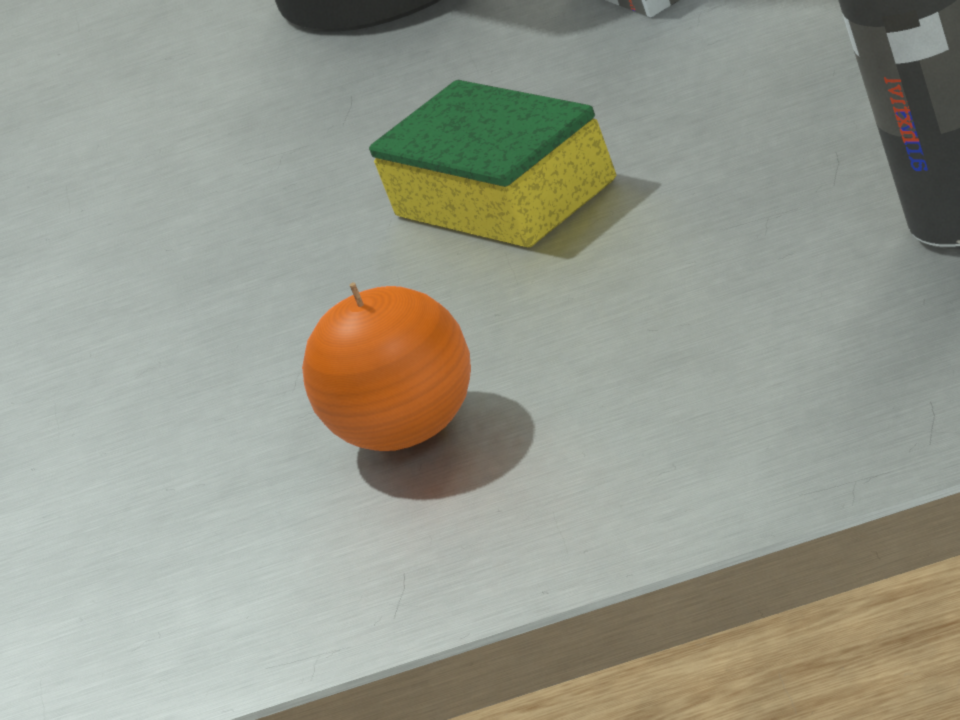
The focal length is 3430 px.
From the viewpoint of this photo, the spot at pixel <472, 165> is 149 centimeters away.
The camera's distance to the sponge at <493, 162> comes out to 149 centimeters.
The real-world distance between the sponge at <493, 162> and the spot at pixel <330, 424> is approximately 17 centimeters.
